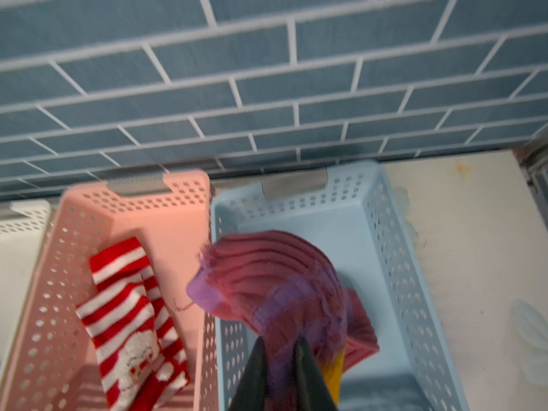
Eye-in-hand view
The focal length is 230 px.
whats the distance to the fuzzy red-white striped sock at pixel column 121, row 260 from the gripper fingers Answer: 13.2 inches
Forward distance along the gripper's pointing direction, fingertips to the pink basket at pixel column 53, row 377? Answer: 4.1 inches
Need to align with the pink basket at pixel column 53, row 377: what's my horizontal and vertical correction? Answer: left: 10.8 inches, then down: 8.2 inches
